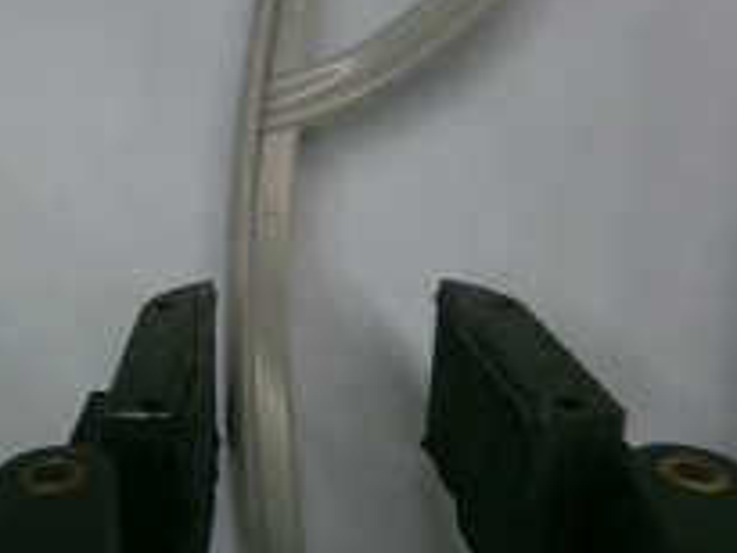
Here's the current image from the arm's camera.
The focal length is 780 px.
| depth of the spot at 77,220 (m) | 0.126 |
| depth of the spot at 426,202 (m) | 0.131 |
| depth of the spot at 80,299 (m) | 0.122 |
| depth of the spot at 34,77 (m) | 0.135 |
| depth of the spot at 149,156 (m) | 0.131 |
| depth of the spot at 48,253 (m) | 0.124 |
